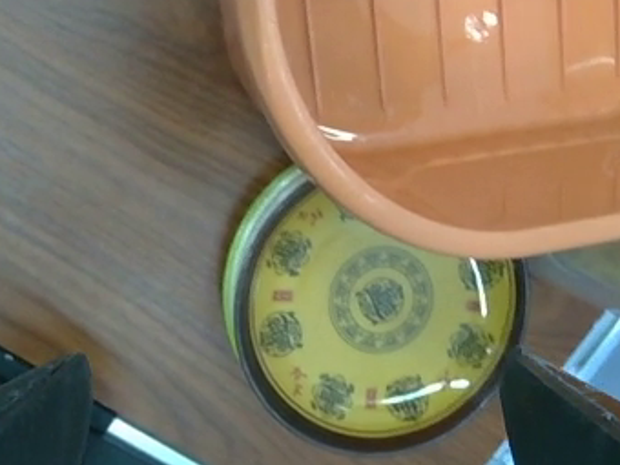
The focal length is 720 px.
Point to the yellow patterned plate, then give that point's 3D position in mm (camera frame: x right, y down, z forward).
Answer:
(372, 305), at (32, 37, 361)

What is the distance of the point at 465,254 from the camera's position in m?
0.196

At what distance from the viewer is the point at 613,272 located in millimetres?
305

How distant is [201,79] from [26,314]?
0.140 meters

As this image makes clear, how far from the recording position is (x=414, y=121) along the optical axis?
1.132ft

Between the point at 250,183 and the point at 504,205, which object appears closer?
the point at 504,205

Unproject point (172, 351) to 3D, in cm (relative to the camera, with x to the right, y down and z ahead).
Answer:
(-7.0, 6.0, 36.2)

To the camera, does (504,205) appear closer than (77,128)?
Yes

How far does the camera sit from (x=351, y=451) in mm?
355

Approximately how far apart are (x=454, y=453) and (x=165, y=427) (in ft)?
0.565

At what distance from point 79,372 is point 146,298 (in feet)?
0.712

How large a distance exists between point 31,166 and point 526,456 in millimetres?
268

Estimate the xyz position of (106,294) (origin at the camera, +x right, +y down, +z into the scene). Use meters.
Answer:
(-0.099, 0.030, 0.348)

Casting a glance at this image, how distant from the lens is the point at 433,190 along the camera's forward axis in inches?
10.13

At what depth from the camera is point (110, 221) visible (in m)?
0.341

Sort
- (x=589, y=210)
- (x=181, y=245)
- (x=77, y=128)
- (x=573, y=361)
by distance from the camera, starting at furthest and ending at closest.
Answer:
(x=573, y=361) > (x=181, y=245) > (x=77, y=128) > (x=589, y=210)

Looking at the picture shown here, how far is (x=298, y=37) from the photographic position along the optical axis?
324 millimetres

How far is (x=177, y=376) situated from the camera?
36.6 centimetres
